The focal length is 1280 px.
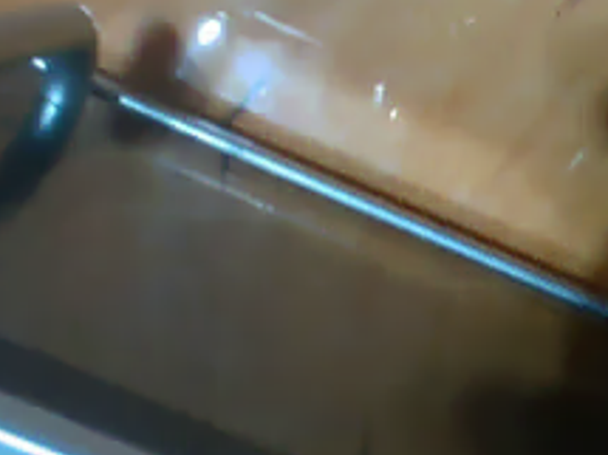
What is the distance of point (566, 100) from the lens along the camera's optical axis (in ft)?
1.409

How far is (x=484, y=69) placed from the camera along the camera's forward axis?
0.430 metres

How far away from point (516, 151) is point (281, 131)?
81 mm

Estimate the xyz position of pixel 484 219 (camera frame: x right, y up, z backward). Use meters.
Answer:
(0.063, 0.003, -0.443)

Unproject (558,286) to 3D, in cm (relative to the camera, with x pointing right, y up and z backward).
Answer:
(8.8, -2.1, -43.9)

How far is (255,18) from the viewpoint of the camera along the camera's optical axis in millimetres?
436

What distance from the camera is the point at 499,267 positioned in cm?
43.7

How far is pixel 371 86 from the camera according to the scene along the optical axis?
437mm

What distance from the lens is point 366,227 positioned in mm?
417

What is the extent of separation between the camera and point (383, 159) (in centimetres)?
44.2

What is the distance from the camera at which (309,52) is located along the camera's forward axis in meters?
0.437

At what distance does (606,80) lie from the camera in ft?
1.398

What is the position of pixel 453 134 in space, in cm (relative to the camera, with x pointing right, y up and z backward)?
(5.2, 3.2, -43.7)
